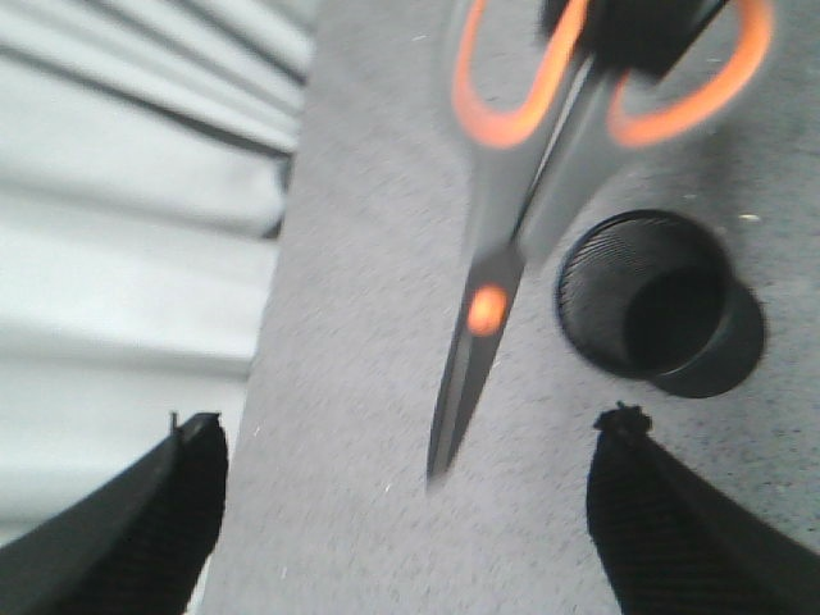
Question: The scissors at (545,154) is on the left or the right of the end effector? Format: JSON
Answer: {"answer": "right"}

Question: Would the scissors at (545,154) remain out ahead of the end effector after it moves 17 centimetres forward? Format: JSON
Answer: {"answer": false}

